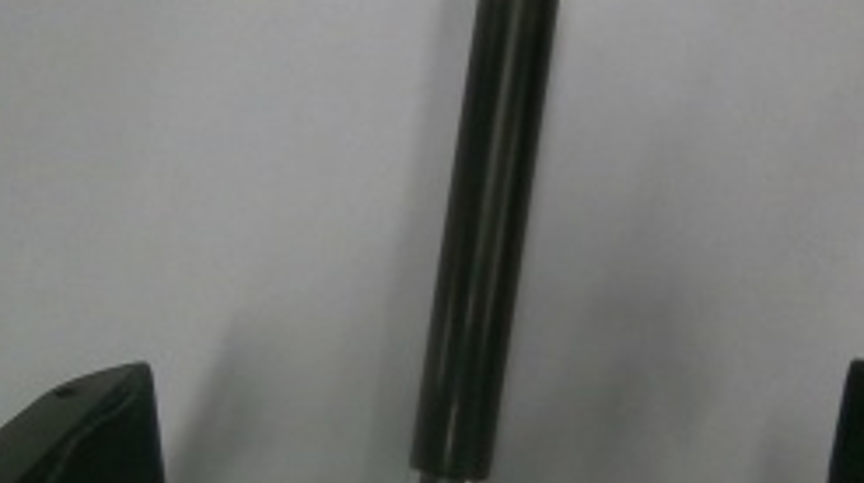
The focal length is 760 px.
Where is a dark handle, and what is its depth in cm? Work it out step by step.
Position in the image: (505, 61)
Opposite edges: (450, 213), (523, 223)
Apparent span = √((523 - 450)² + (223 - 213)²) = 74 px
Physical span ≈ 1.0 cm
Depth = focal length · physical span / apparent span = 760 · 1.0 / 74 = 10.3 cm
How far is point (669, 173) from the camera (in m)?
0.119
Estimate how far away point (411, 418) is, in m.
0.119
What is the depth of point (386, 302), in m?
0.118
